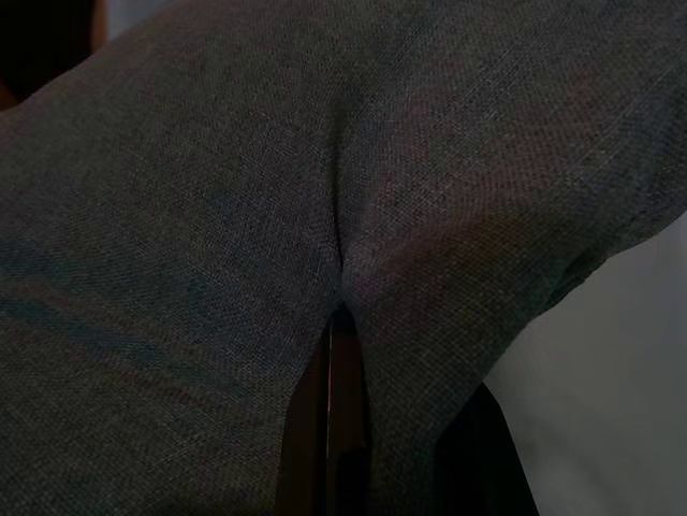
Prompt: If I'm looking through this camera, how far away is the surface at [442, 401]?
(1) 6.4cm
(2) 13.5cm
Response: 1

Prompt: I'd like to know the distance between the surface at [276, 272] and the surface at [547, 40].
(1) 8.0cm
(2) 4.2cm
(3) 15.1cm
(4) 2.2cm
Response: 1

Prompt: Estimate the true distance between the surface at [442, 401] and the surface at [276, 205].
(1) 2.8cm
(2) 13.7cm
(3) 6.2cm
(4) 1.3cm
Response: 3

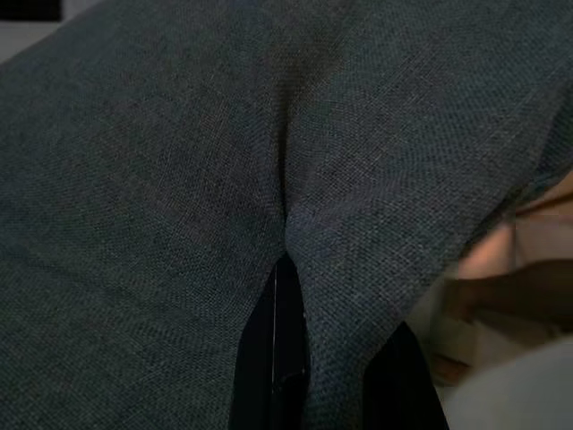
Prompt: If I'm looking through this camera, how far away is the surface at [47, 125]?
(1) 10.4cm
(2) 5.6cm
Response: 1

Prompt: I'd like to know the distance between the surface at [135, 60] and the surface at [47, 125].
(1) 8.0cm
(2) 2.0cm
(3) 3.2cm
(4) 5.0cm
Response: 3

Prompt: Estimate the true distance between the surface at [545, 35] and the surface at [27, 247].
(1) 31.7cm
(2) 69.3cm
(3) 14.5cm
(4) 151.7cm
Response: 3

